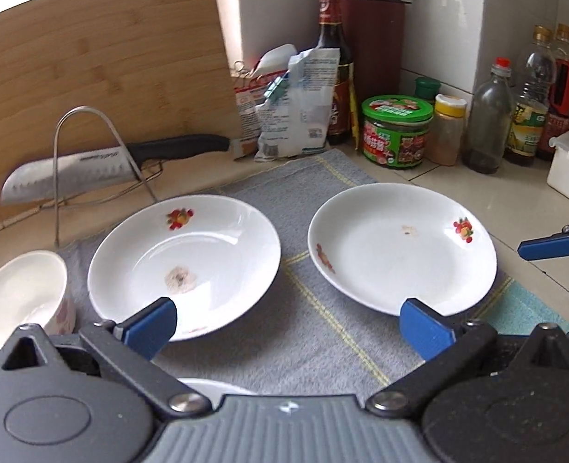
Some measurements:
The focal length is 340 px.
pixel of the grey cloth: [320, 325]
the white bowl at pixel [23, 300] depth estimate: 257 mm
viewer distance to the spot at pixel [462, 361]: 73 mm
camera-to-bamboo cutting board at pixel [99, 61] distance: 315 mm
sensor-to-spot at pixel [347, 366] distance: 239 mm
